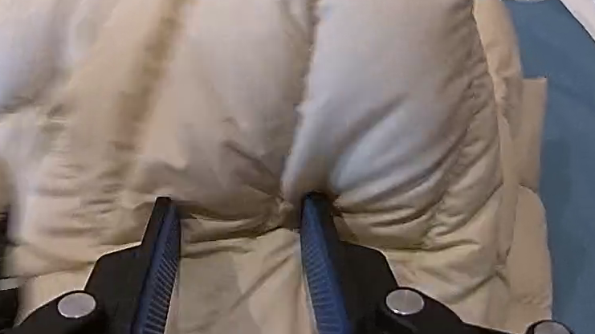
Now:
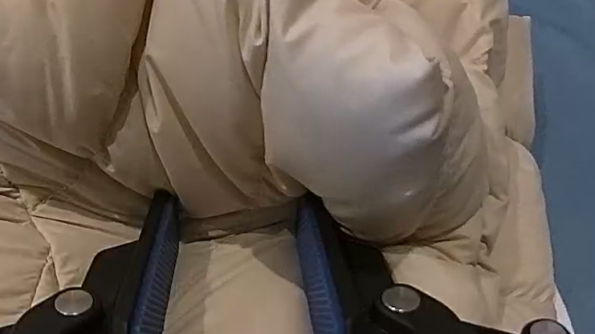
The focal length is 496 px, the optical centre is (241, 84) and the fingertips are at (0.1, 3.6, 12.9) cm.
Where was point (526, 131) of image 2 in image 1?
[534, 178]
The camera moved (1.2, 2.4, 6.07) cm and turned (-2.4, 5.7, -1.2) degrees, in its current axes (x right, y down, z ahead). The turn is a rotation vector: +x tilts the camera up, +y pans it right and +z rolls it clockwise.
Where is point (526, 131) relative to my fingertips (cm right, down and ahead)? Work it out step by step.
Same point in image 1: (534, 178)
Lens distortion: too large to triangulate
Depth by eye ≈ 13.7 cm
Right of the camera ≈ 9.0 cm
Down from the camera ≈ 1.5 cm
From the fingertips = (right, down, depth) − fingertips = (9.0, 1.5, 13.7) − (0.1, 3.6, 12.9) = (8.9, -2.1, 0.8) cm
Would closing now pinch that exact spot? no
